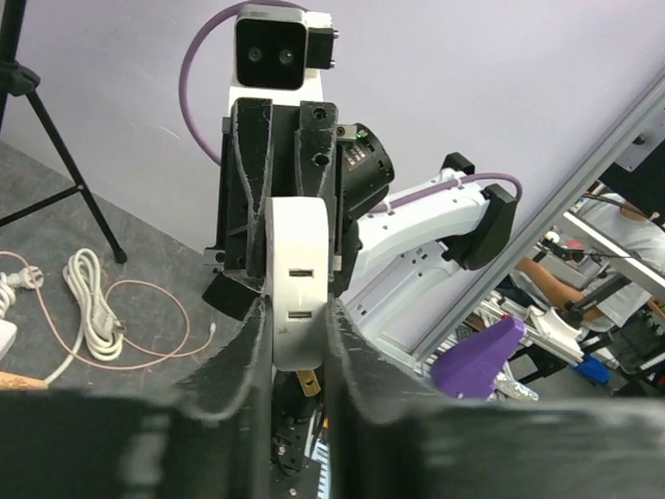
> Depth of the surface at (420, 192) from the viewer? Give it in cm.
46.8 cm
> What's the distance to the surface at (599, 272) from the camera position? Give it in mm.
1011 mm
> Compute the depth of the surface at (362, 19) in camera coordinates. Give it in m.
0.698 m
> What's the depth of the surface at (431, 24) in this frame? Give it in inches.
27.3 in
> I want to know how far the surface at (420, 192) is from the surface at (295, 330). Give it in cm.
35.9 cm
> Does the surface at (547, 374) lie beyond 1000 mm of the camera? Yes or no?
Yes
